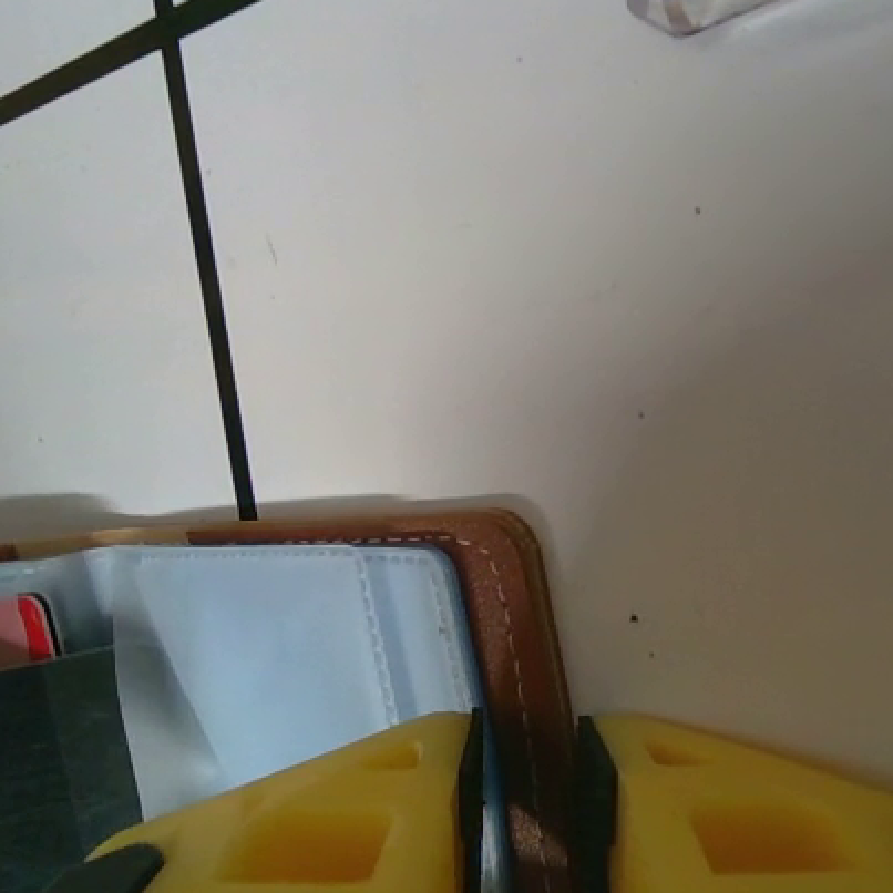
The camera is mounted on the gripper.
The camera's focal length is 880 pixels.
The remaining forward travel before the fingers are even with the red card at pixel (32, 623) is 4 centimeters.
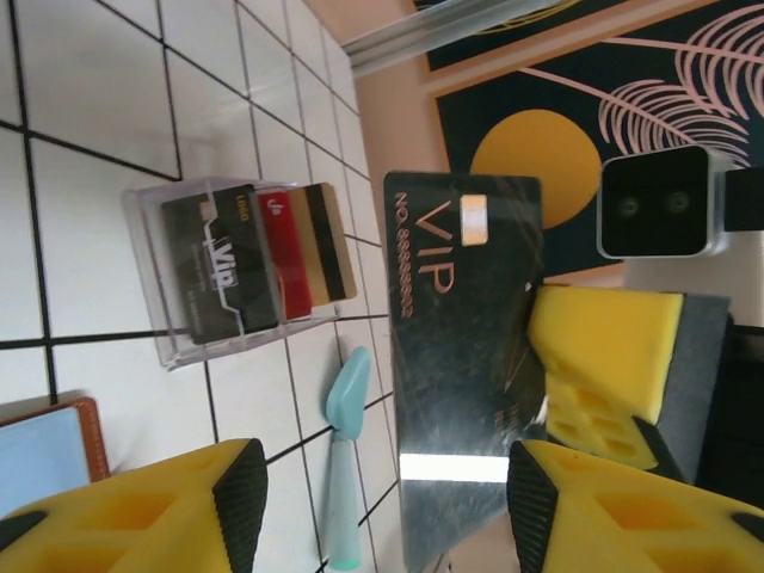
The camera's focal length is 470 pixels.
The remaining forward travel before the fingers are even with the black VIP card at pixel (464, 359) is 2 centimeters.
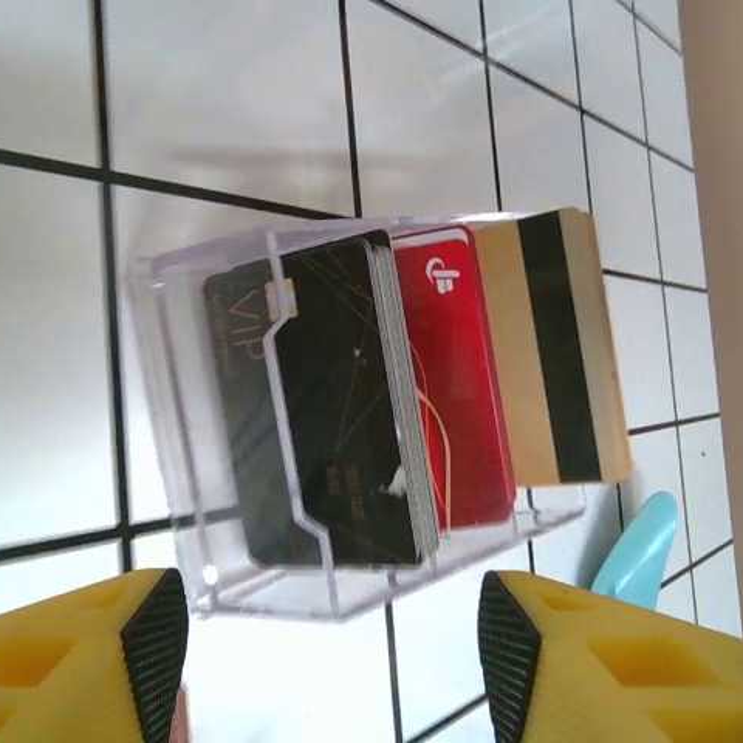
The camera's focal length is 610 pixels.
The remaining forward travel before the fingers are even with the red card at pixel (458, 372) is 9 centimeters.
